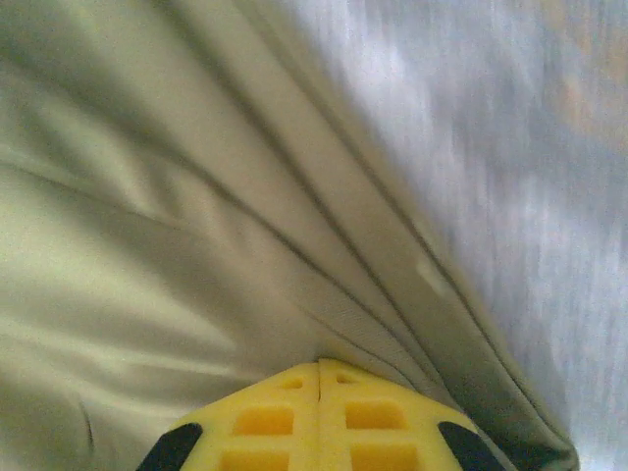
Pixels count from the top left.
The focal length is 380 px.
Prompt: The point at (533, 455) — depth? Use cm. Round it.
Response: 9 cm

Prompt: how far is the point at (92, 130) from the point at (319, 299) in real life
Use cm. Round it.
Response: 6 cm

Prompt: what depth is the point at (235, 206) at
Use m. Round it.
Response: 0.09 m

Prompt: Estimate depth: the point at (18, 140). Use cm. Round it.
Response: 9 cm

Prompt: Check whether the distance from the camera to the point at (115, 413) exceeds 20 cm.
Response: nope

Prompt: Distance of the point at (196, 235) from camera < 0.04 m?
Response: nope

